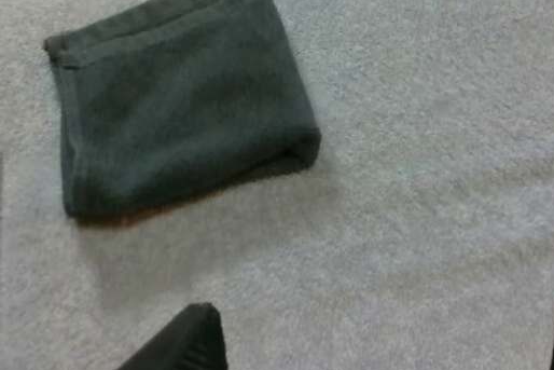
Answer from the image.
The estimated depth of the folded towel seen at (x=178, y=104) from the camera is 0.393 metres.
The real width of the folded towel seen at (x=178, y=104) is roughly 0.143 metres.
